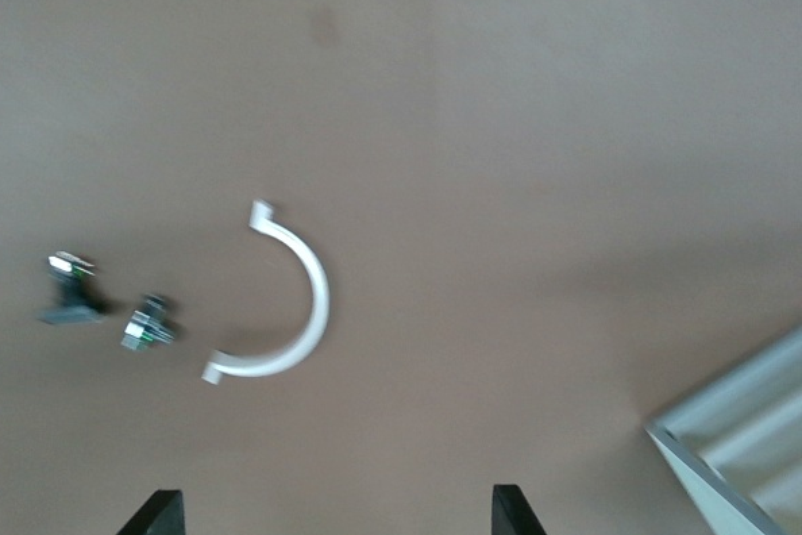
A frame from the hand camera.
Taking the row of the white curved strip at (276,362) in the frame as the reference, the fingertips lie below it.
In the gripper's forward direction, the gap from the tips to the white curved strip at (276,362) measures 0.378 metres.
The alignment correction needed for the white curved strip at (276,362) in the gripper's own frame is 0.092 metres to the left and 0.034 metres down.
